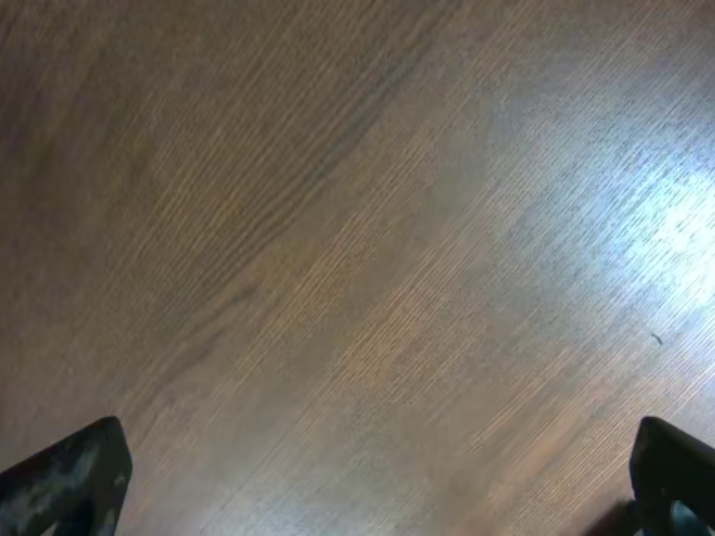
<question>Give the depth of pixel <481, 503> relative to the camera. (in centimeters) No need to be exact.</question>
<answer>35 cm.</answer>
<question>Estimate the real-world distance between pixel <350, 149> and pixel <648, 341>. (in centimeters) No need to be exact.</question>
<answer>23 cm.</answer>
<question>what is distance of pixel <648, 341> to the camera
(in centimeters) No need to be exact.</question>
<answer>31 cm.</answer>
<question>Can you tell me which is farther away, pixel <350, 149> or pixel <553, 358>?</question>
<answer>Pixel <553, 358>.</answer>
